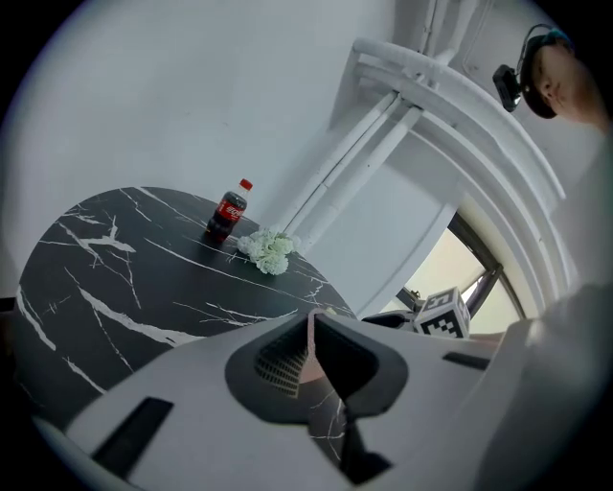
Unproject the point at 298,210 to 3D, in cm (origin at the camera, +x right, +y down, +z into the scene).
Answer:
(-6.0, -19.1, 81.8)

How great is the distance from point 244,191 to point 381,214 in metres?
0.85

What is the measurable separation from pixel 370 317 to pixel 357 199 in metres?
0.81

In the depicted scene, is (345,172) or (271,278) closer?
(271,278)

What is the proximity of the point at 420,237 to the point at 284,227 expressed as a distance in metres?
0.88

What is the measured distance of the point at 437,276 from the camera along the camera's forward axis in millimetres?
1118

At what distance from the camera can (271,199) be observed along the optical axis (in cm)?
103.1

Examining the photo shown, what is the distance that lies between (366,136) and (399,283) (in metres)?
0.95

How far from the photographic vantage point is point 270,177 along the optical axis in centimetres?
89.6

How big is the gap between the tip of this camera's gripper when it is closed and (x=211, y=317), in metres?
0.16

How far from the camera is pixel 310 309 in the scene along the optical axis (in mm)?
363

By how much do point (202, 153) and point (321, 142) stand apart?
33.53 inches

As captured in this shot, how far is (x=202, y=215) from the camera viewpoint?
369 millimetres

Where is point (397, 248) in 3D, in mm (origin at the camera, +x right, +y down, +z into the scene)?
(584, 34, 860)

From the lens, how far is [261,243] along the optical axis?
349 mm

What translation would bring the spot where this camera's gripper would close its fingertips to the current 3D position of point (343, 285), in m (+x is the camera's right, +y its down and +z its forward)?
(0.227, 0.231, 0.839)

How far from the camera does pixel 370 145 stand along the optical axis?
734 mm

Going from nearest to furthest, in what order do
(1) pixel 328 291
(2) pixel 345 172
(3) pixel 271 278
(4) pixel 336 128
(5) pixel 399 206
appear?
1. (3) pixel 271 278
2. (1) pixel 328 291
3. (2) pixel 345 172
4. (5) pixel 399 206
5. (4) pixel 336 128

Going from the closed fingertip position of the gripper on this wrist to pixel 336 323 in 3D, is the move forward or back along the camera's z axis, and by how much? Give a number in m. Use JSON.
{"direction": "back", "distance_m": 0.023}

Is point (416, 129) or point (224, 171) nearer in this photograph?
point (224, 171)

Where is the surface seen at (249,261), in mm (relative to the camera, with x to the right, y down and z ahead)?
(-154, 46, 359)

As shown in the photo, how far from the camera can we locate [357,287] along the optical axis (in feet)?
3.04

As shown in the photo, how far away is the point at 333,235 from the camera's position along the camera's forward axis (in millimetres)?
954

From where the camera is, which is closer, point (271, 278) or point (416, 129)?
point (271, 278)

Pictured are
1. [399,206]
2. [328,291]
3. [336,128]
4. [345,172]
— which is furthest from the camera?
[336,128]

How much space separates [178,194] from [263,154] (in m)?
0.54

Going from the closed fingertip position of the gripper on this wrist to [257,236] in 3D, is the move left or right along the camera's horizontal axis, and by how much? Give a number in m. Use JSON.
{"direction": "left", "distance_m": 0.135}
